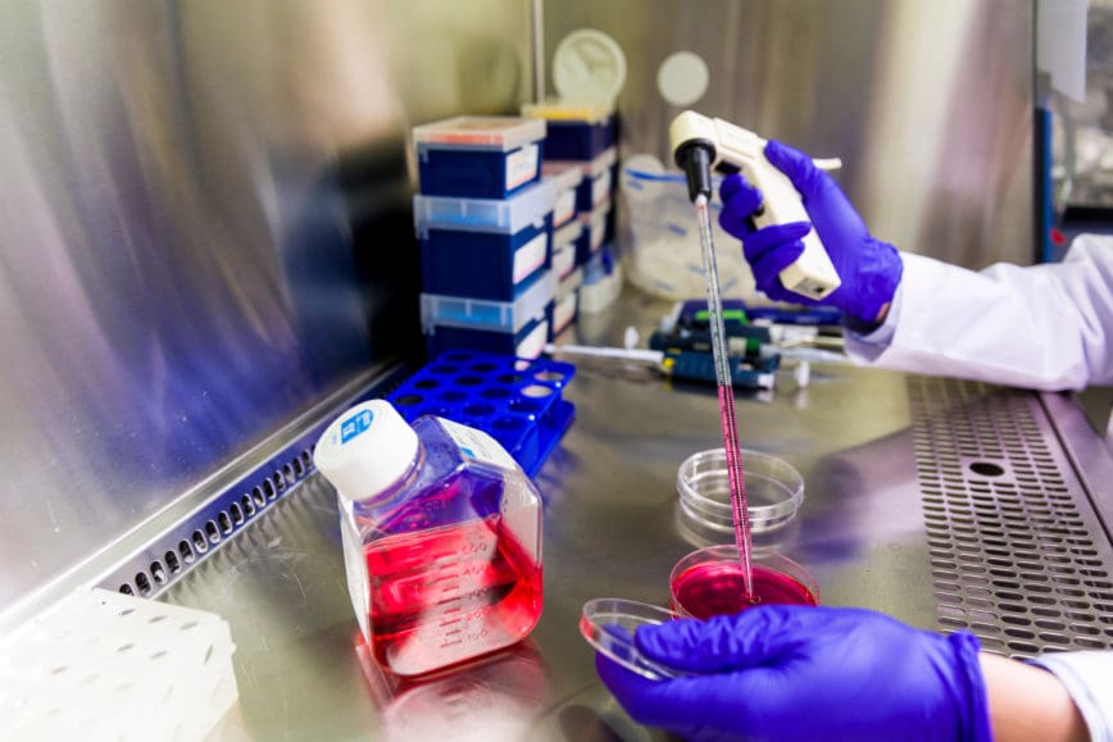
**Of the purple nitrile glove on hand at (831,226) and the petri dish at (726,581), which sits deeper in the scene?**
purple nitrile glove on hand

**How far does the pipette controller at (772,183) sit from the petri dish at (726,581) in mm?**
262

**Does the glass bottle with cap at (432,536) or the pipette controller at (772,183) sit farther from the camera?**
pipette controller

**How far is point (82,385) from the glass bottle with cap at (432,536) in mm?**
177

